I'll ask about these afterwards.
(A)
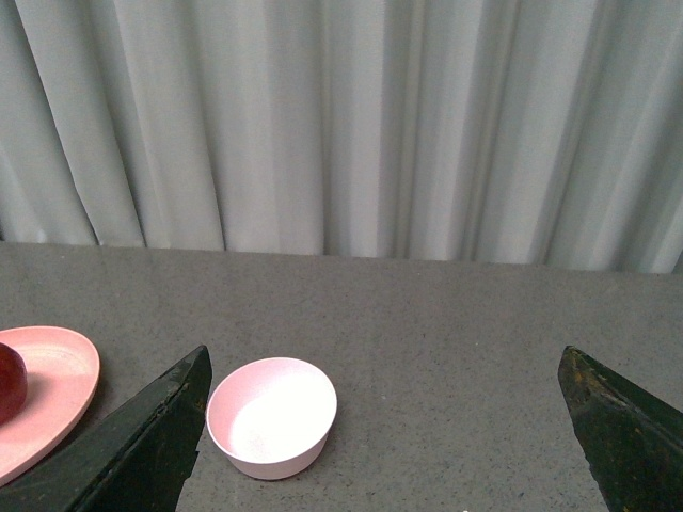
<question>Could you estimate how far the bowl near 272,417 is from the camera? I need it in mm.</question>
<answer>around 441 mm</answer>
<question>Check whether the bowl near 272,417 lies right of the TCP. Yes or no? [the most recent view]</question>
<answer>no</answer>
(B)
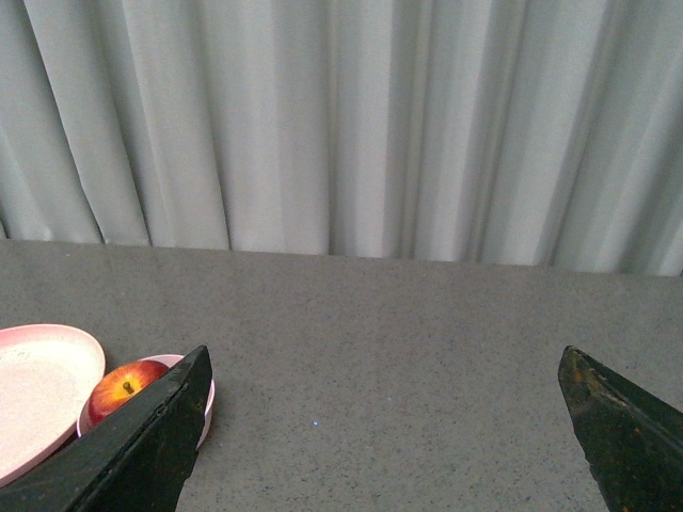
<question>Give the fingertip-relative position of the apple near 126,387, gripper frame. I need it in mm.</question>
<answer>left by 196 mm; down by 210 mm; forward by 186 mm</answer>
